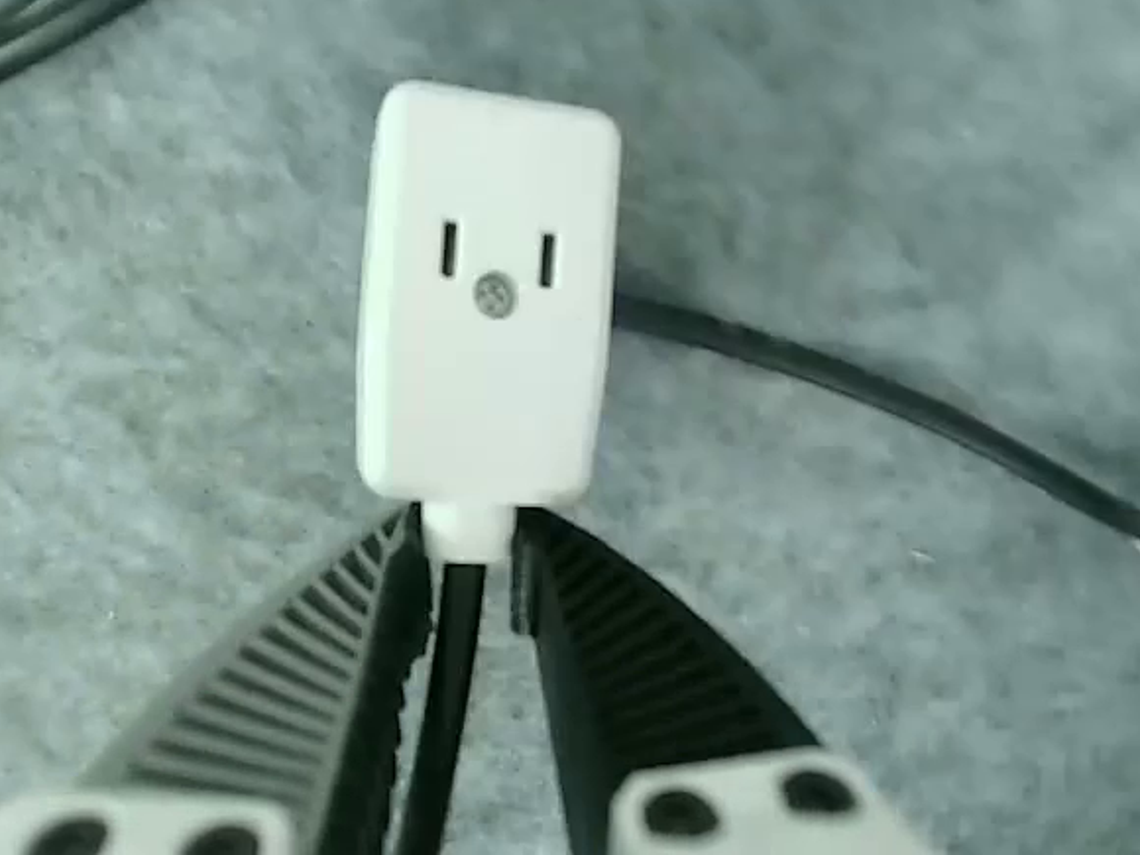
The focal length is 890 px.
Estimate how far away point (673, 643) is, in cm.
9.7
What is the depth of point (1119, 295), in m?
0.146
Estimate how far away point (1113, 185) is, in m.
0.139
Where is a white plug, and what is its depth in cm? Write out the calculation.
Location: (492, 205)
Edges: (466, 560), (502, 96)
Span in the image = √((502 − 466)² + (560 − 96)²) = 465 px
Real span ≈ 5.7 cm
Depth = focal length × real span / span in the image = 890 × 5.7 / 465 = 10.9 cm
